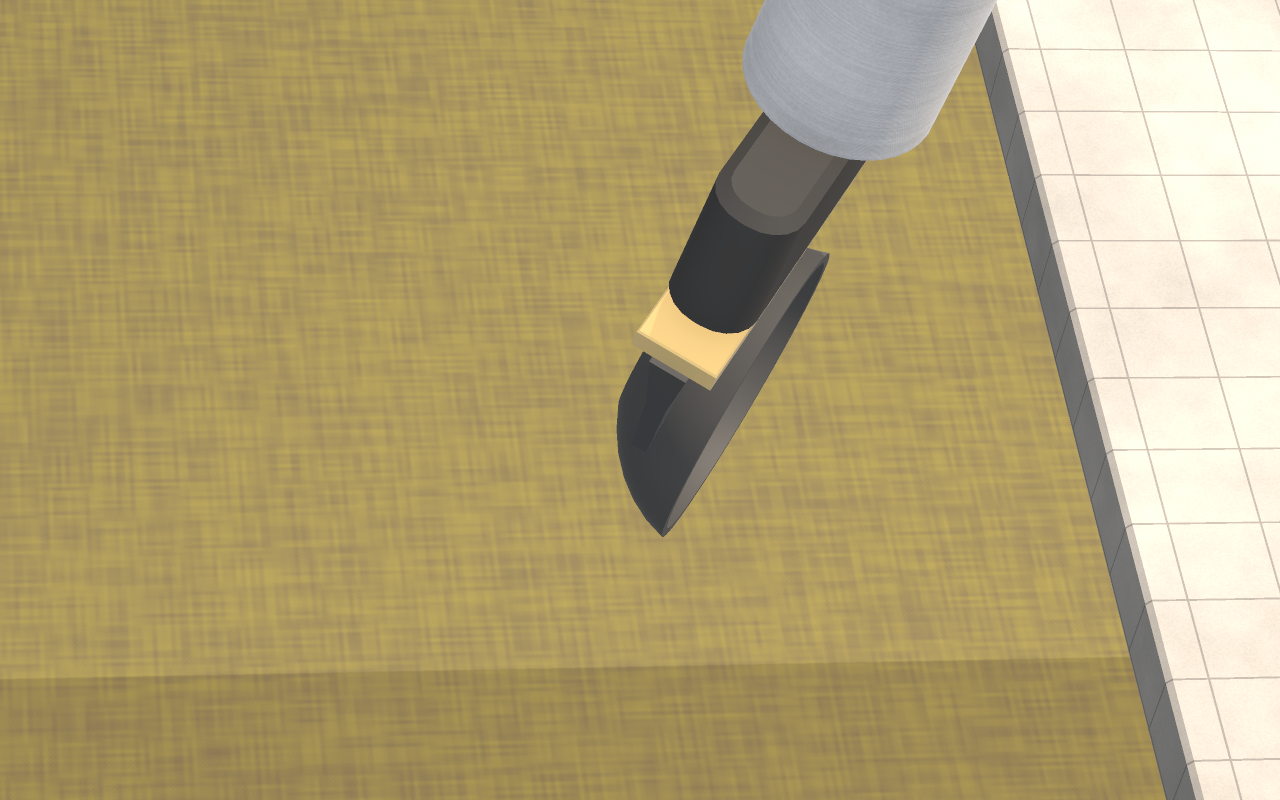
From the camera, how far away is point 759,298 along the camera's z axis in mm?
1029

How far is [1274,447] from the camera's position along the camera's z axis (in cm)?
142.8

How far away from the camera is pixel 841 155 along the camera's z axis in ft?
3.351

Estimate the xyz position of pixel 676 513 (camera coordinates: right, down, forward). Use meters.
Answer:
(0.010, 0.032, 1.143)

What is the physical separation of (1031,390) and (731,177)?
1.670 meters

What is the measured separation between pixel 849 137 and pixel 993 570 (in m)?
1.560

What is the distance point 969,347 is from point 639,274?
0.223 metres

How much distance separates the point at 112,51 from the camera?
9.061ft

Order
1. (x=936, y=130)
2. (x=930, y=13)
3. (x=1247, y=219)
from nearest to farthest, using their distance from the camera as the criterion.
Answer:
(x=930, y=13)
(x=1247, y=219)
(x=936, y=130)

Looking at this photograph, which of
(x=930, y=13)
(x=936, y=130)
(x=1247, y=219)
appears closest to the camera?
(x=930, y=13)

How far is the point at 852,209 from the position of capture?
2.753 m

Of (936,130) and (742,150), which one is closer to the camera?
(742,150)

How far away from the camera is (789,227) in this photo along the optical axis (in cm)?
100.9

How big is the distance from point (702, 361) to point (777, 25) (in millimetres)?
88

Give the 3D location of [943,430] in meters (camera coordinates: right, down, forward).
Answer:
(0.196, 0.020, 2.630)

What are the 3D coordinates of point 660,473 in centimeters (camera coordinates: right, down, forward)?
(0.6, 2.0, 109.5)

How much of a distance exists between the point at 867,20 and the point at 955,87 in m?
1.871

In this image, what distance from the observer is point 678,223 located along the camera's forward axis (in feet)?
8.934

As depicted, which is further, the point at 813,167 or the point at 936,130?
the point at 936,130

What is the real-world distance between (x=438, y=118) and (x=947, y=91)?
175.7 centimetres

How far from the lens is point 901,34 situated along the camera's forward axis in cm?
98.8

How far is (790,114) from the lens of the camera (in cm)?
101.7
